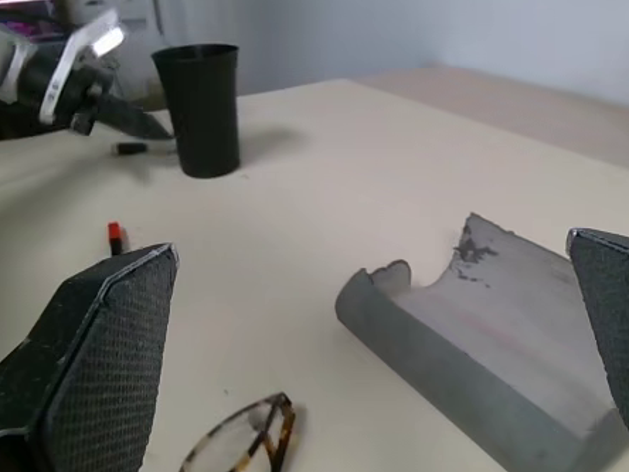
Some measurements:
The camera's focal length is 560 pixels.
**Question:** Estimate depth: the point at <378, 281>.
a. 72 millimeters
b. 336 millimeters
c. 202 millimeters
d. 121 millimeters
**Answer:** b. 336 millimeters

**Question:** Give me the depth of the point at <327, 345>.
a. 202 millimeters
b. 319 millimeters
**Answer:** b. 319 millimeters

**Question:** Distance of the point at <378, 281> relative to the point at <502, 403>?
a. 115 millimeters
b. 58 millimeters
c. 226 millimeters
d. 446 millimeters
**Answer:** a. 115 millimeters

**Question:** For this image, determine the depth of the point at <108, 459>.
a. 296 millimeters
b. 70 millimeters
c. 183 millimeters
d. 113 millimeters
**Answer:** b. 70 millimeters

